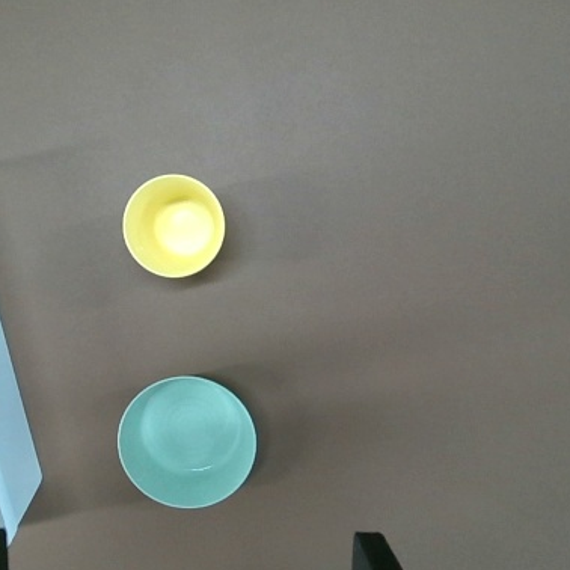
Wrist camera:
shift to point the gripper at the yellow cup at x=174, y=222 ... 3.1 centimetres left / 11.7 centimetres up
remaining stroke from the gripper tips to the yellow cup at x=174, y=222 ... 36.1 centimetres
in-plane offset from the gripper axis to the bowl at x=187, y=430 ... 2.1 centimetres left / 7.5 centimetres down
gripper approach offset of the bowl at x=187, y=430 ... 38.0 centimetres
